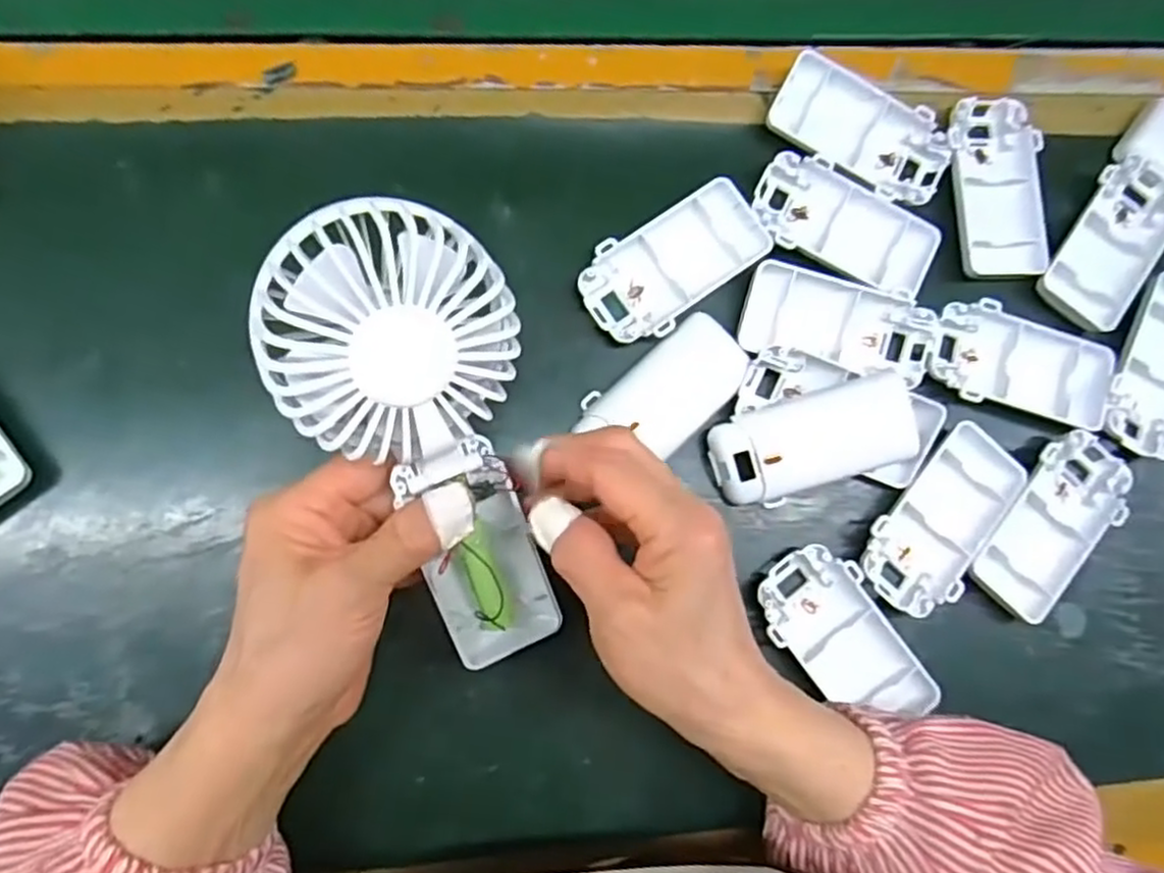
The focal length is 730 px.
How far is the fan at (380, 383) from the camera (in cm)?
26.9
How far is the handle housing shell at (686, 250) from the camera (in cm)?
36.2
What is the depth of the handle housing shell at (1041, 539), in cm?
35.8
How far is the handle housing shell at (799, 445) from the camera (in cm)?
34.3
